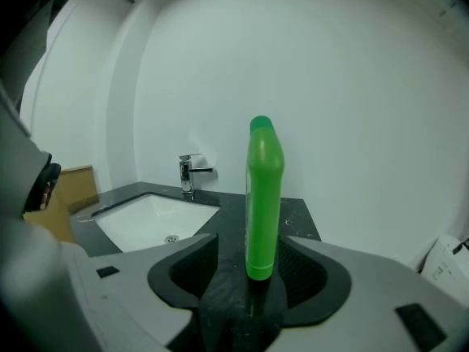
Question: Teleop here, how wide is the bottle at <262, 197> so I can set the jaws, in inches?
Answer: 1.4 inches

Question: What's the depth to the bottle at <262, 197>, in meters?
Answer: 0.118 meters

